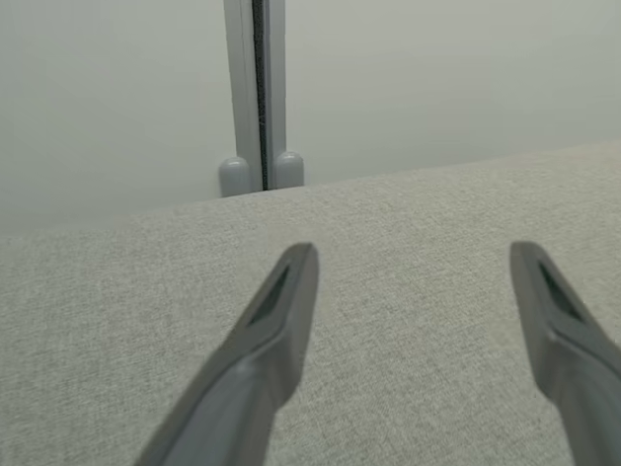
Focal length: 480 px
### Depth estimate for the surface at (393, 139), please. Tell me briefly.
It's roughly 29.0 inches from the lens.

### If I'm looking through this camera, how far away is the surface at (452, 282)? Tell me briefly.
The surface at (452, 282) sits about 9.6 inches away.

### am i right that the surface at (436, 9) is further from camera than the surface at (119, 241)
yes

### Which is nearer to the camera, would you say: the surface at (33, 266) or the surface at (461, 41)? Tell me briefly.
The surface at (33, 266) is nearer the lens.

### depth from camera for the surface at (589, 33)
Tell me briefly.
Estimated at 29.4 inches.

